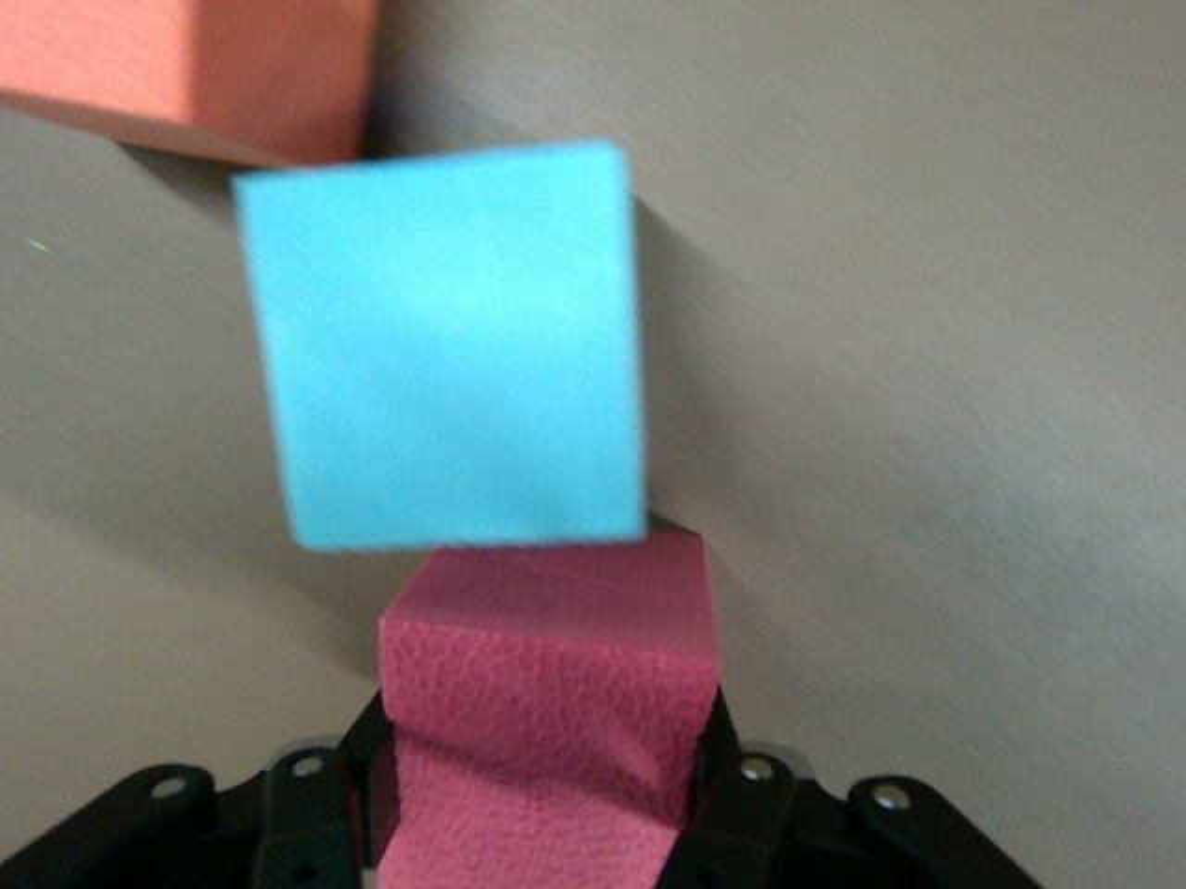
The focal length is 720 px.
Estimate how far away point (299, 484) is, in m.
0.119
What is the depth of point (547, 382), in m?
0.112
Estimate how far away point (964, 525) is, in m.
0.171
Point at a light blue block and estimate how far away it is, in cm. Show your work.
Location: (447, 300)
Opposite edges: (430, 157), (458, 544)
Span in pixels = sqrt((458 - 430)^2 + (544 - 157)^2) = 388 px
Physical span: about 6.0 cm
Depth = focal length * physical span / span in pixels = 720 * 6.0 / 388 = 11.1 cm
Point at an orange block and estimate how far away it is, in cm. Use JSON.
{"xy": [245, 82], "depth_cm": 11.5}
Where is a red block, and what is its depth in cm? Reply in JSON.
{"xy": [553, 675], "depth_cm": 12.1}
